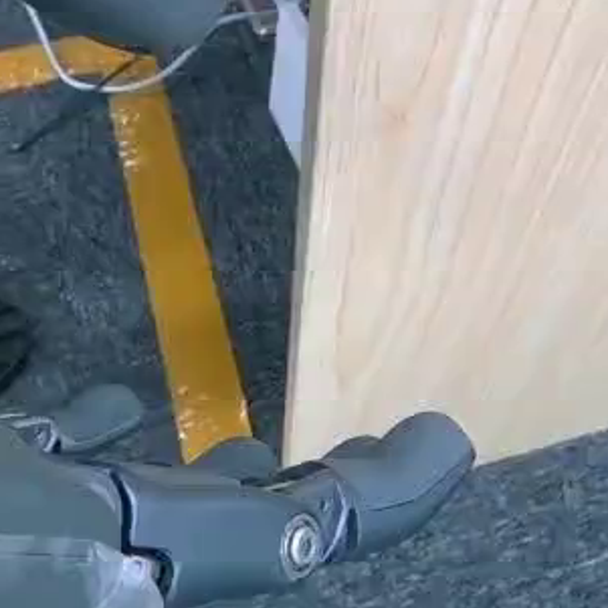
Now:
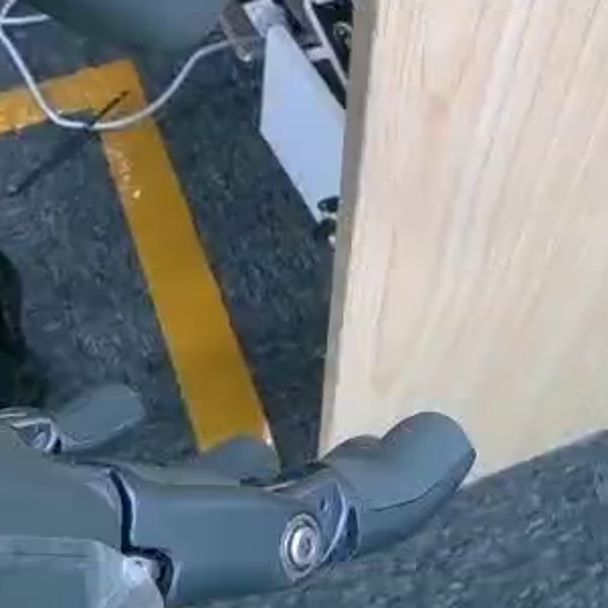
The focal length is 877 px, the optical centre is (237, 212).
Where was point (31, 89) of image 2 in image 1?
[44, 47]
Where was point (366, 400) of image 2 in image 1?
[328, 393]
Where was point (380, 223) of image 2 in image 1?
[339, 223]
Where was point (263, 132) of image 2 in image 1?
[270, 106]
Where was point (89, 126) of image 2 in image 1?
[98, 88]
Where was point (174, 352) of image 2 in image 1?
[161, 322]
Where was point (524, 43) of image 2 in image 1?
[487, 56]
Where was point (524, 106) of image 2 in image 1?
[488, 117]
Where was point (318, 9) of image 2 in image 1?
out of view
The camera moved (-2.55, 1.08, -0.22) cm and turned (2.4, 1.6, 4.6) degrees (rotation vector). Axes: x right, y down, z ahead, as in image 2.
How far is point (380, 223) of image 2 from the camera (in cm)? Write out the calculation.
In image 1: (339, 223)
Lens distortion: small
Without the rotation = (339, 223) rotated by (-2.4, -1.6, -4.6) degrees = (316, 252)
Shift in x = 316 − 380 = -64 px
Pixels from centre = 316 − 237 = 79 px
Depth = (focal length × move right − pixels from centre × move ahead) ÷ shift = (877 × (-2.55) − 79 × (-0.22)) ÷ (-64) = (-2236.35 − (-17.38)) ÷ (-64) = -2218.97 ÷ (-64) = 34.7 cm
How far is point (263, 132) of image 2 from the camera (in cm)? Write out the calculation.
In image 1: (270, 106)
Lens distortion: small
Without the rotation = (270, 106) rotated by (-2.4, -1.6, -4.6) degrees = (238, 142)
Shift in x = 238 − 263 = -25 px
Pixels from centre = 238 − 237 = 1 px
Depth = (focal length × move right − pixels from centre × move ahead) ÷ shift = (877 × (-2.55) − 1 × (-0.22)) ÷ (-25) = (-2236.35 − (-0.22)) ÷ (-25) = -2236.13 ÷ (-25) = 89.4 cm
